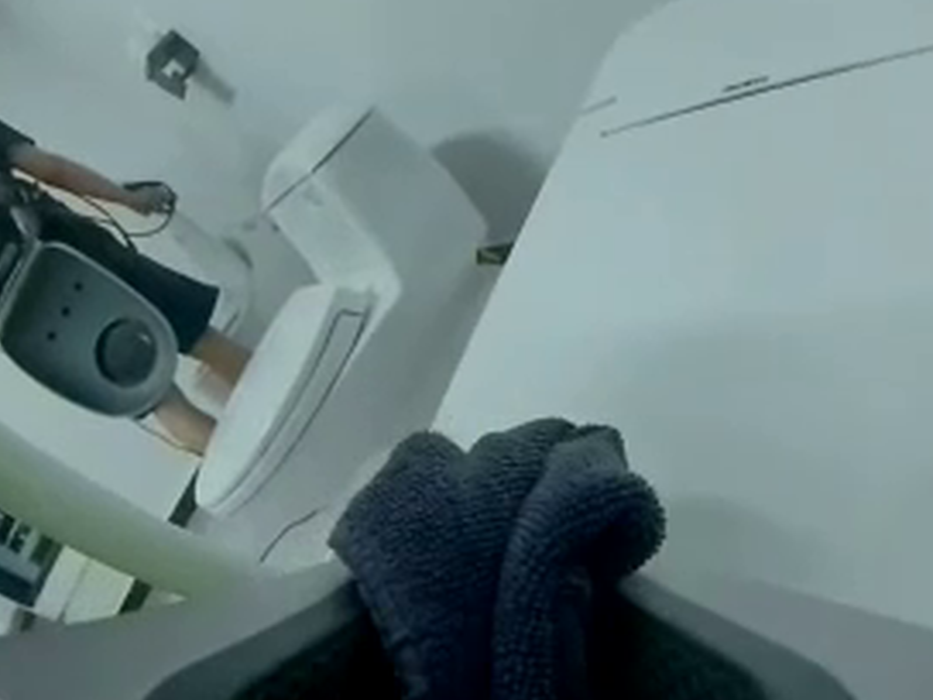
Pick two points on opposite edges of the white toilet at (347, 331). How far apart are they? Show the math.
True size ≈ 67.3 cm
Edges: (306, 516), (394, 124)
Size in the image = √((394 − 306)² + (516 − 124)²) = 402 px
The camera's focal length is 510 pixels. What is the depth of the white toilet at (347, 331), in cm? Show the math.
Depth = focal length × true size ÷ size in the image = 510 × 67.3 ÷ 402 = 85.4 cm
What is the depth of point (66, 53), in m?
1.669
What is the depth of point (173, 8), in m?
1.088
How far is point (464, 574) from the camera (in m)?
0.080
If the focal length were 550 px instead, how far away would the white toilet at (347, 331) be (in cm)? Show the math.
Depth = focal length × true size ÷ size in the image = 550 × 67.3 ÷ 402 = 92.1 cm
